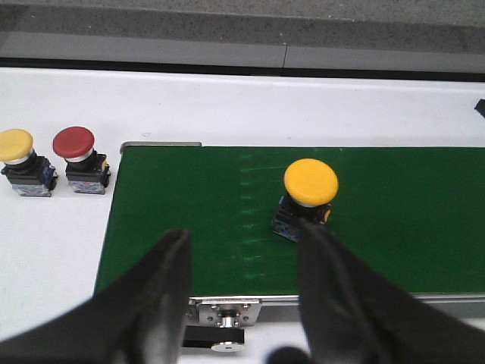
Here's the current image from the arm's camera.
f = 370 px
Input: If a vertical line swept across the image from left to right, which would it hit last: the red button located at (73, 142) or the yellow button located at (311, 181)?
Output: The yellow button
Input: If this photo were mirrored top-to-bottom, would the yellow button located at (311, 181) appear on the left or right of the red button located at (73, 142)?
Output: Right
